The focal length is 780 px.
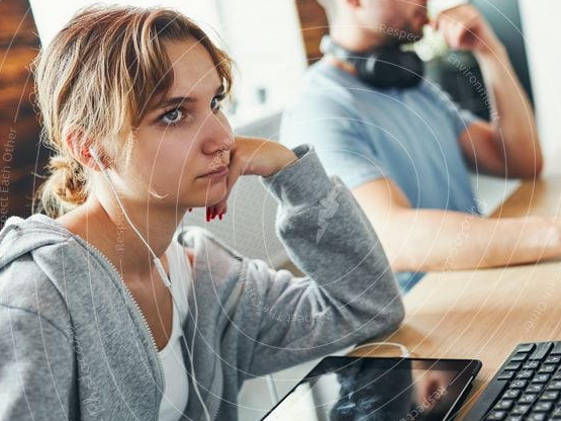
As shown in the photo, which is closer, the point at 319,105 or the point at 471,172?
the point at 319,105

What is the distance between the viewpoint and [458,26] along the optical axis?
75cm

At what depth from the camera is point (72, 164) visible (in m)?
0.62

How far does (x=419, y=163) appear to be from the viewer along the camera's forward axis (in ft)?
2.50

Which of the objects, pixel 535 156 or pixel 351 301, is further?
pixel 535 156

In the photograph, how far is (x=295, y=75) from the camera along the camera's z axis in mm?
713

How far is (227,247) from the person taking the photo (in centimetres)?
70

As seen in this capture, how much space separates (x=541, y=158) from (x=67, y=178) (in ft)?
1.68

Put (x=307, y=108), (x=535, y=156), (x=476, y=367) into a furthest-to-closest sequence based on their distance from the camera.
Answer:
(x=535, y=156) → (x=307, y=108) → (x=476, y=367)

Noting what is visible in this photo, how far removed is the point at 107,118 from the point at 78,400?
198 millimetres

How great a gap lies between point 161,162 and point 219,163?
0.05 metres

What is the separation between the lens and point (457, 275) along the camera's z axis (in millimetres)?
671

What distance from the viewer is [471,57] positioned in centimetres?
117

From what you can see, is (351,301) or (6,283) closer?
(6,283)

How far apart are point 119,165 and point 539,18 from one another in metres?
0.50

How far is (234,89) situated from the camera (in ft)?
2.17

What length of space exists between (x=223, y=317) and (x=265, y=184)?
123 millimetres

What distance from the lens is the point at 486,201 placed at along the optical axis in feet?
2.87

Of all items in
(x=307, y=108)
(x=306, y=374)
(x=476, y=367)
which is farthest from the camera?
(x=307, y=108)

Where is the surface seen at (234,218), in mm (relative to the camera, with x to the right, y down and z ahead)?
(-42, 7, 708)

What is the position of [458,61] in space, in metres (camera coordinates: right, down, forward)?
(0.23, -0.20, 1.02)

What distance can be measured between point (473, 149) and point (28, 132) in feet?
1.62

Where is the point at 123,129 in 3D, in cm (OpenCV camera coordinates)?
(-11, -6, 57)
